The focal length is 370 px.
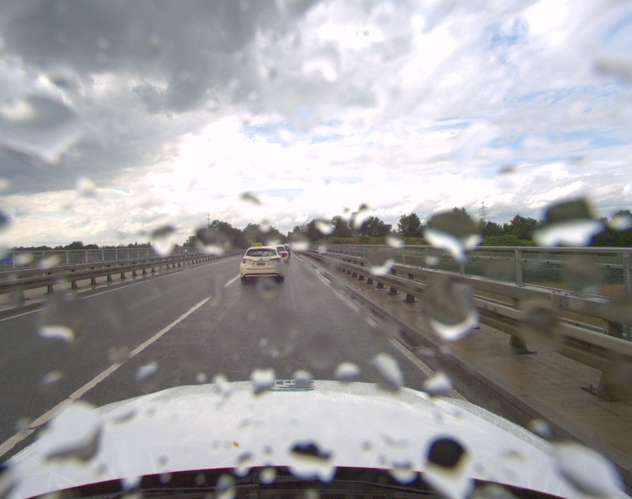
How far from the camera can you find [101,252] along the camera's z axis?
20.5 m

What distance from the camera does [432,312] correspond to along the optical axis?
7.47 m

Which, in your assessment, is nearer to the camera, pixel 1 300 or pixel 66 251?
pixel 1 300

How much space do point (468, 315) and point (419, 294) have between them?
1922mm

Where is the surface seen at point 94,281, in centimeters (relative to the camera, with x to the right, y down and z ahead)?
(-849, 121, 1352)

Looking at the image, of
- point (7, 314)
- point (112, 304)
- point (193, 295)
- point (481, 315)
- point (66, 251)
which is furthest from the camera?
point (66, 251)

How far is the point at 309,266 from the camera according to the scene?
973 inches

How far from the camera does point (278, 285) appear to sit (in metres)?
13.9

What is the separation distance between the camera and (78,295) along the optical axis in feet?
35.4

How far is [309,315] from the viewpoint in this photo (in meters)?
7.83

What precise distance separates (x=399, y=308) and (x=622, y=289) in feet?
13.0

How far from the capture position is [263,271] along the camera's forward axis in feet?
46.4

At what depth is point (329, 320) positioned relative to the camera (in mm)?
7484

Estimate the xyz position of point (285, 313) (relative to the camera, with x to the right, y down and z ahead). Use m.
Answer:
(-0.71, 1.36, 8.18)

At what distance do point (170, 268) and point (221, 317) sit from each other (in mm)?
17508

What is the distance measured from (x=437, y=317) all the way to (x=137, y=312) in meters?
6.34

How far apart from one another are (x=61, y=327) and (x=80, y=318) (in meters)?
1.05

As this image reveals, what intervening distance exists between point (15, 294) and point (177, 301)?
176 inches

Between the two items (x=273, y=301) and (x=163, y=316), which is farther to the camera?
(x=273, y=301)

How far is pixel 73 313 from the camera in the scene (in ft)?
26.1

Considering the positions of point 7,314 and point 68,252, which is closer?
point 7,314

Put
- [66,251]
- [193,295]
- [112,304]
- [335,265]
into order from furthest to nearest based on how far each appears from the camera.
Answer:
1. [335,265]
2. [66,251]
3. [193,295]
4. [112,304]

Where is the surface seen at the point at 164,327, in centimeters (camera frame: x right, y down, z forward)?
(-281, 141, 666)
